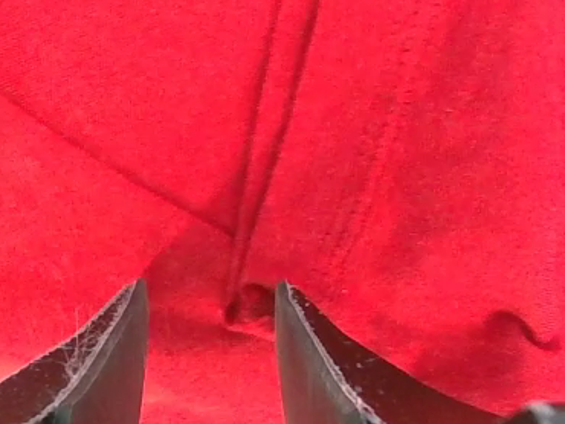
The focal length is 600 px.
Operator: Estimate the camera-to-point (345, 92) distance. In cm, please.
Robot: I'd estimate 13.6 centimetres.
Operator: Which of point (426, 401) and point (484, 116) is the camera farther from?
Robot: Probably point (484, 116).
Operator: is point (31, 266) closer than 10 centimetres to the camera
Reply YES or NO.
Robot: NO
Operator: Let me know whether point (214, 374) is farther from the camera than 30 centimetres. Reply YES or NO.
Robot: NO
